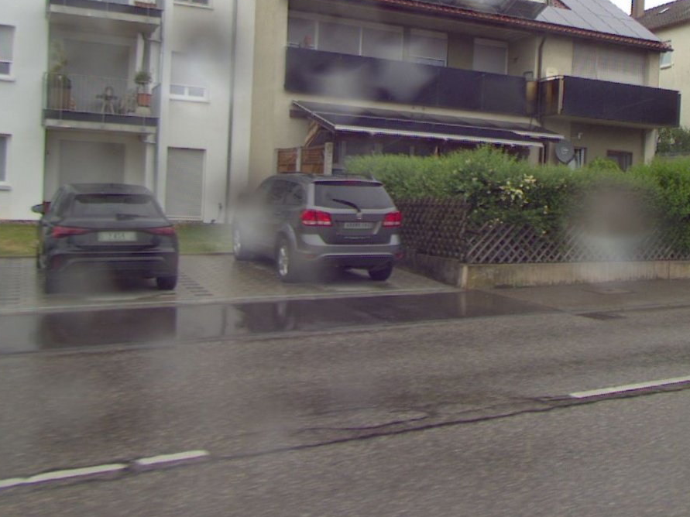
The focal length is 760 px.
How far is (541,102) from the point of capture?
25.0 m

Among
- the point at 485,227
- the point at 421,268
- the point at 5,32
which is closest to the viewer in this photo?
the point at 485,227

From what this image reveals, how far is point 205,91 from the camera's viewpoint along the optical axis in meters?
23.7

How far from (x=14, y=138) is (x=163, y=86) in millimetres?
4253

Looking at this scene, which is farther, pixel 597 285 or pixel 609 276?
pixel 609 276

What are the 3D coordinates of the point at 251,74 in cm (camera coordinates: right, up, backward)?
(-293, 557, -2386)

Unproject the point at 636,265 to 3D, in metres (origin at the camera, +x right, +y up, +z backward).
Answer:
(5.41, -0.13, -13.93)

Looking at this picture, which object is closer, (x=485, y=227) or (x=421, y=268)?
(x=485, y=227)

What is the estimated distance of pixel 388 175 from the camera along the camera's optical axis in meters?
15.8

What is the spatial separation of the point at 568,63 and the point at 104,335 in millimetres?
20648

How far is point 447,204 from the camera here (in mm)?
12856

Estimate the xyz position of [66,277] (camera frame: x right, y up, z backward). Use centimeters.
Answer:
(-403, -25, -1130)

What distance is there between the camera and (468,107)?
24.3 metres

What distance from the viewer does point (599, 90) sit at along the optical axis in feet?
81.6

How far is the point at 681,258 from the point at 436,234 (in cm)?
521

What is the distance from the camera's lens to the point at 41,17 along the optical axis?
817 inches

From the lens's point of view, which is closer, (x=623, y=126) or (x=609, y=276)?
(x=609, y=276)

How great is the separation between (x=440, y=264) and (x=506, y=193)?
157 cm

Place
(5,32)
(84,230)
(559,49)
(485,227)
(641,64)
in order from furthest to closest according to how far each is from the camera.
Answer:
(641,64) → (559,49) → (5,32) → (485,227) → (84,230)

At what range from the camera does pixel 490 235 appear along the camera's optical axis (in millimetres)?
12425

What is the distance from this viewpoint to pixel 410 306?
45.1 feet

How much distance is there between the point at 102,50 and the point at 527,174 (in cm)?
1515

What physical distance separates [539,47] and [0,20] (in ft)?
54.2
